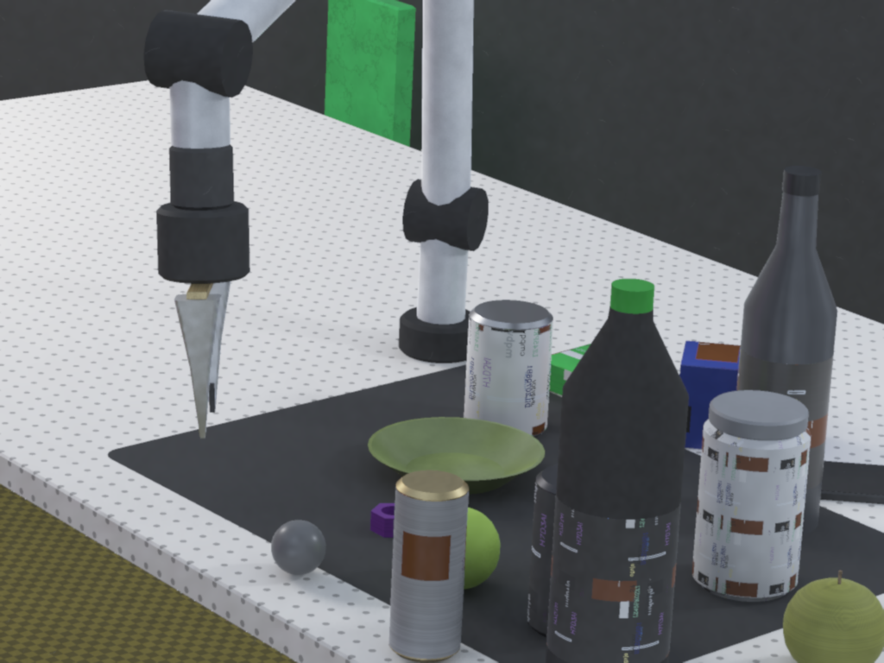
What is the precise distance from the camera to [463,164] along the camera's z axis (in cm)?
280.0

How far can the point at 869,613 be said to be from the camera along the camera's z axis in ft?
7.20

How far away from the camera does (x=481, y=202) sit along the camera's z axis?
111.39 inches

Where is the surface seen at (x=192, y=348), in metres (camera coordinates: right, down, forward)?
(-0.191, 0.013, 2.305)

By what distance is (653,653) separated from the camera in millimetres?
2128

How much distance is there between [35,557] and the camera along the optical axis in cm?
473.2

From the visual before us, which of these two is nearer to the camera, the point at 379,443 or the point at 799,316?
the point at 799,316

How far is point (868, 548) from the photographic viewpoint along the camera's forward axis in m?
2.46

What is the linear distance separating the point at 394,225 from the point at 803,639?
117.2cm

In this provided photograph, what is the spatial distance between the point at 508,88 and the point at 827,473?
2.83 m

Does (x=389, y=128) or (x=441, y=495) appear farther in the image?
(x=389, y=128)

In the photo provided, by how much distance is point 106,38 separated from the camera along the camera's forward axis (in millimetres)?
5420

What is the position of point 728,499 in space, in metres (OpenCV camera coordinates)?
(0.220, 0.129, 2.321)

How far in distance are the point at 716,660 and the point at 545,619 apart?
0.429ft

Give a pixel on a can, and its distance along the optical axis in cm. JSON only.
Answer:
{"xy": [428, 565], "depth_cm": 218.5}

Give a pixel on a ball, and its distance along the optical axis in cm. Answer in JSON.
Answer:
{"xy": [298, 547], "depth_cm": 233.1}

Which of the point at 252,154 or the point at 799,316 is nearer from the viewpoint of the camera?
the point at 799,316

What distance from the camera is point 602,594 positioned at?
2.10 meters

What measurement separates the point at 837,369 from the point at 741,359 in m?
0.45
